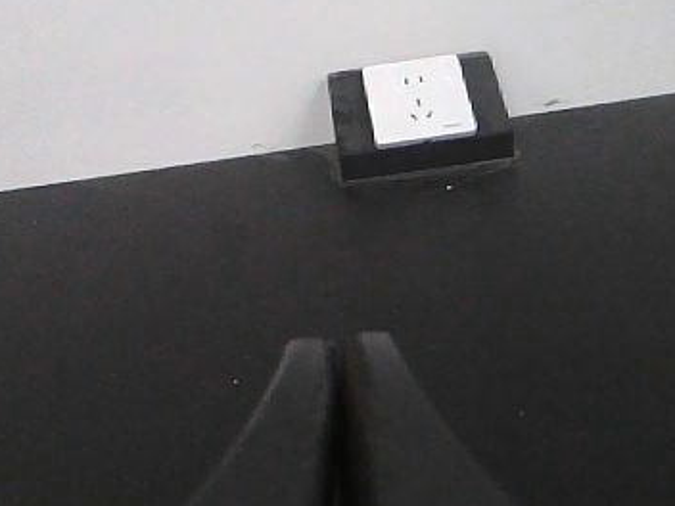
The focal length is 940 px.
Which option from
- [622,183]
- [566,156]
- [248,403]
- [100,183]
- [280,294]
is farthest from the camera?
[100,183]

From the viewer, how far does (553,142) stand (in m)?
0.782

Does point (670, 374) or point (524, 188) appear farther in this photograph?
point (524, 188)

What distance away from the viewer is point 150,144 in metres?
0.837

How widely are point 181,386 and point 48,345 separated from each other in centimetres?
10.9

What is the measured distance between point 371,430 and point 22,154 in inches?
31.35

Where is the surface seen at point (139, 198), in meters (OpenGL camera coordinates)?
(-0.166, 0.046, -0.792)

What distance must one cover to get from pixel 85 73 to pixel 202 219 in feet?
0.589

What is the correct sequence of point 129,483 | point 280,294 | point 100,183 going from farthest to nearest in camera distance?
point 100,183
point 280,294
point 129,483

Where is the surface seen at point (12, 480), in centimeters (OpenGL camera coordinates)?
(-16.5, -11.5, -49.7)

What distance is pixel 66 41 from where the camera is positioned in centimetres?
78.5

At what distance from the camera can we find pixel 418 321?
1.898 feet

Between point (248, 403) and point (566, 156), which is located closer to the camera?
point (248, 403)

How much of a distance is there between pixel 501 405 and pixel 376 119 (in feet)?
1.095

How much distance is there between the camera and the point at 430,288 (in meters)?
0.608

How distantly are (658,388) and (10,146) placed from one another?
0.583m

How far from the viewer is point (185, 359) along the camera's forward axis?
1.885 ft

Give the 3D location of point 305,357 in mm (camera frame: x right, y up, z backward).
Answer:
(-4, -12, -114)

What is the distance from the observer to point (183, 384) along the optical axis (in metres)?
0.553

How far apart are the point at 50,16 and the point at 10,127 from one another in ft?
0.355

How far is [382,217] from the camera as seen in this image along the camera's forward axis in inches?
27.76

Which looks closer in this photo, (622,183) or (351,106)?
(622,183)

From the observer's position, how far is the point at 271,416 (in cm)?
9.6
